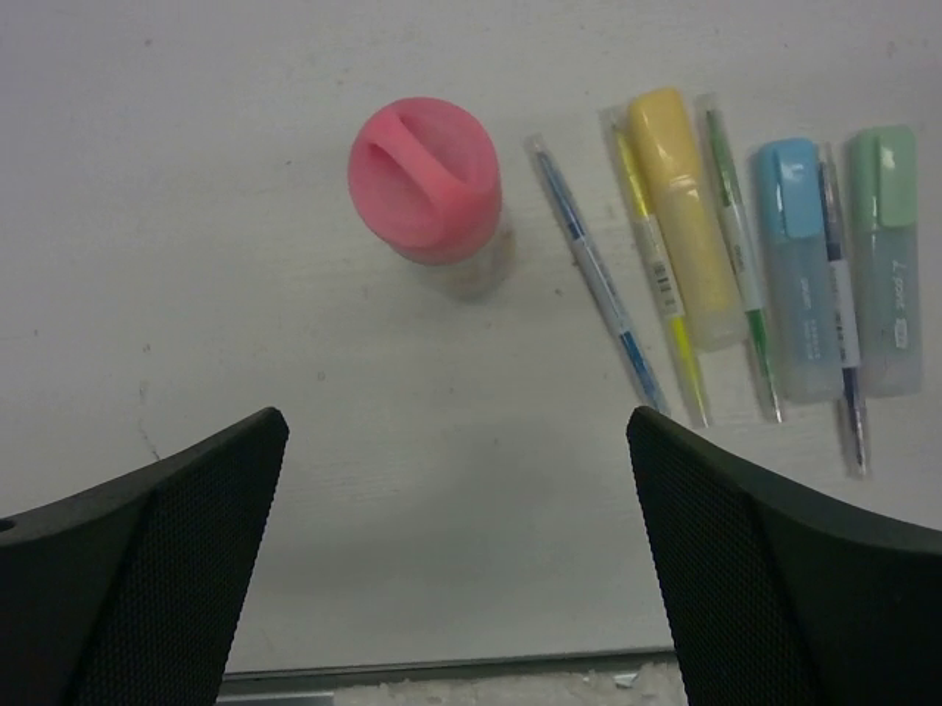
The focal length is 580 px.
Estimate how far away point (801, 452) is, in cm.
26.5
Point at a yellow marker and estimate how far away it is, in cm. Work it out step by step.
Pixel: (658, 121)
Opposite edges: (650, 93), (726, 346)
Size in pixels = √((726 − 650)² + (346 − 93)²) = 264 px
Real size ≈ 11.8 cm
Depth = focal length × real size ÷ size in pixels = 580 × 11.8 ÷ 264 = 25.9 cm
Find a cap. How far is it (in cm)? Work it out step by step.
Pixel: (423, 172)
Opposite edges: (349, 190), (498, 172)
Size in pixels = √((498 − 349)² + (190 − 172)²) = 150 px
Real size ≈ 4.0 cm
Depth = focal length × real size ÷ size in pixels = 580 × 4.0 ÷ 150 = 15.5 cm
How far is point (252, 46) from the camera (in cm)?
28.0
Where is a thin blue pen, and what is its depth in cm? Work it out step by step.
Pixel: (855, 405)
Opposite edges: (825, 143), (863, 475)
Size in pixels = √((863 − 825)² + (475 − 143)²) = 334 px
Real size ≈ 15.4 cm
Depth = focal length × real size ÷ size in pixels = 580 × 15.4 ÷ 334 = 26.7 cm
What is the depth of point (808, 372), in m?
0.262
